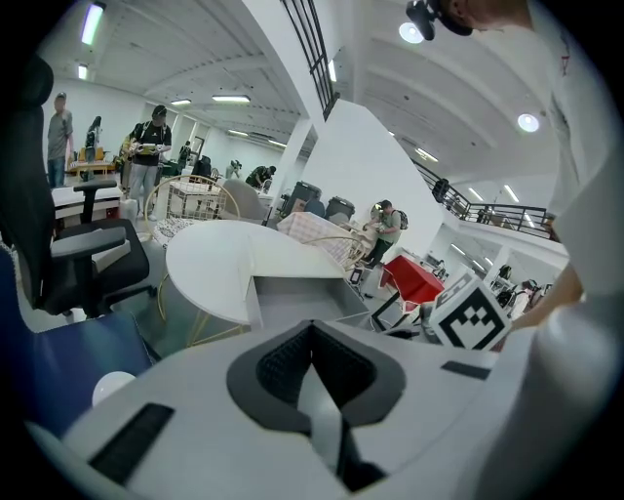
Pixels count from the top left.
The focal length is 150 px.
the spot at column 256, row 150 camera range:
4.99 meters
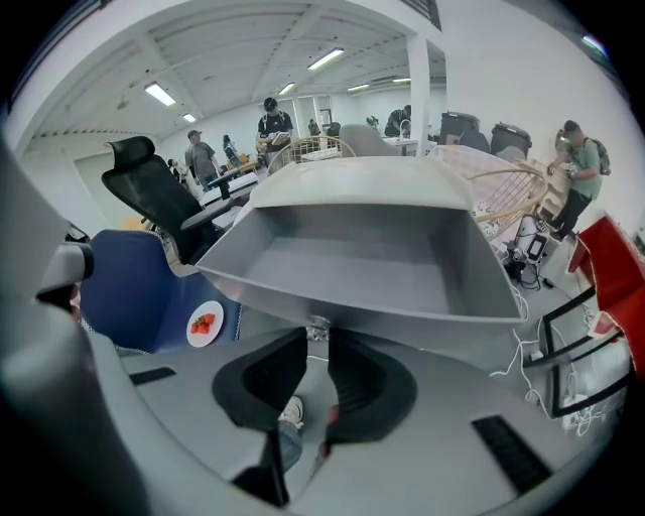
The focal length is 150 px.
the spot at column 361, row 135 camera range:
0.78 meters
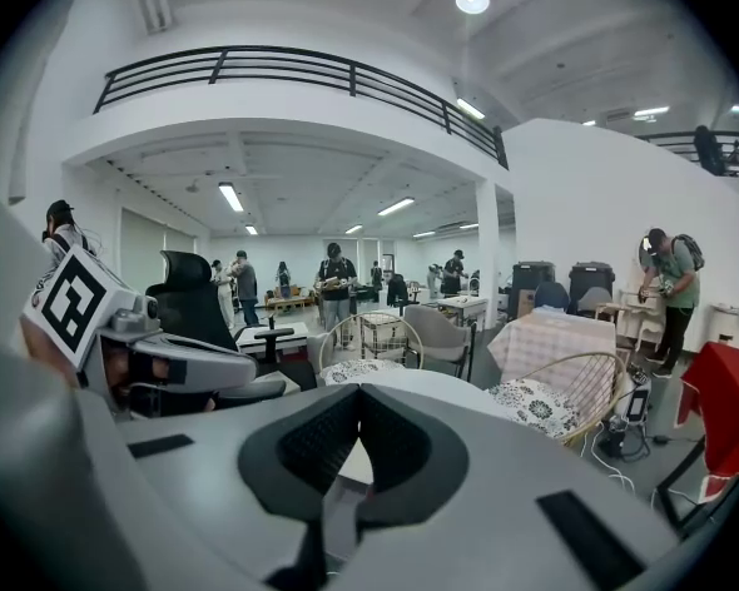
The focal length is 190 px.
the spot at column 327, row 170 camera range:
2.68 meters
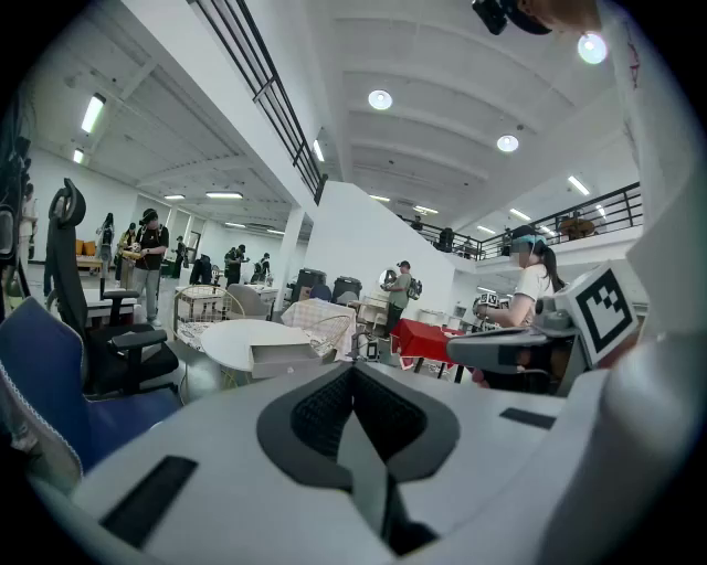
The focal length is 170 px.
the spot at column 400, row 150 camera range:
4.92 meters
